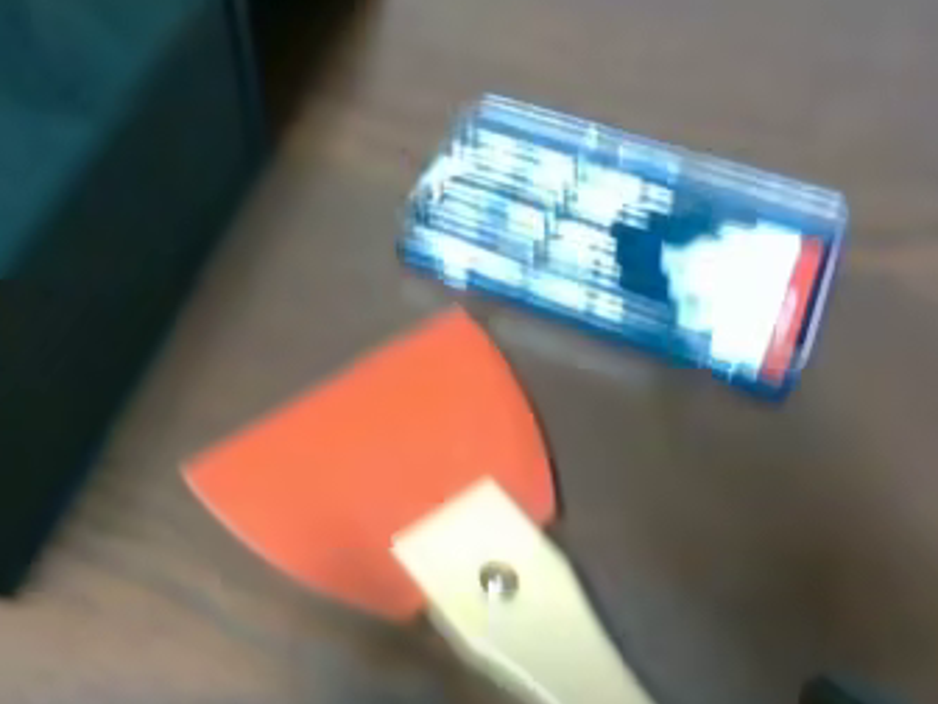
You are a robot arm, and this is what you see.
**Question:** What would the small blue-and-white flat packet measure tip to tip?
[a] 13.6 cm
[b] 23.4 cm
**Answer:** a

**Question:** Estimate the distance between the camera and the wooden handle.
[a] 21.4 cm
[b] 7.2 cm
[c] 4.2 cm
[d] 12.4 cm
**Answer:** a

